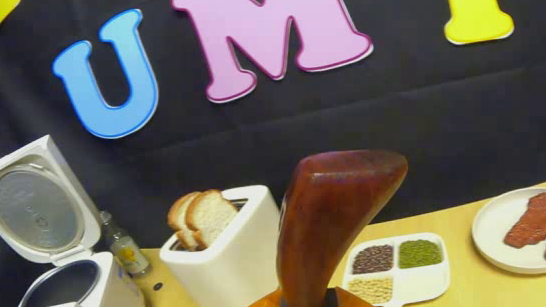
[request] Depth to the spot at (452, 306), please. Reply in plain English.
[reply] Along the camera's viewing axis, the spot at (452, 306) is 0.315m out.
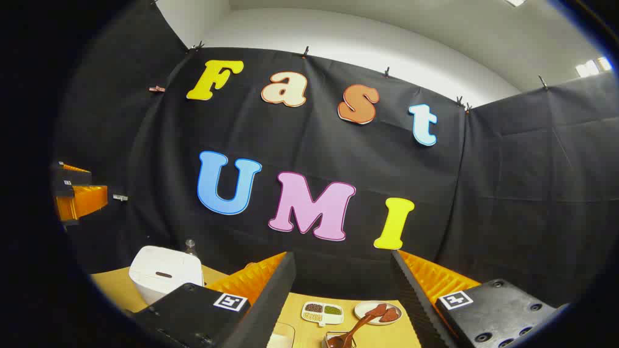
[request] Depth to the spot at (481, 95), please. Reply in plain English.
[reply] Along the camera's viewing axis, the spot at (481, 95) is 1.263m out.
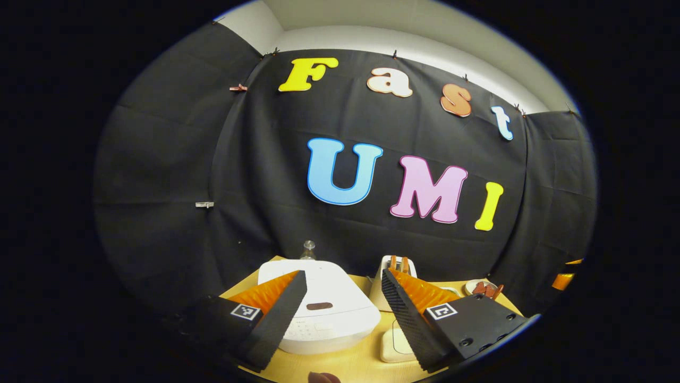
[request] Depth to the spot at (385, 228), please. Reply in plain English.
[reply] Along the camera's viewing axis, the spot at (385, 228) is 0.733m out.
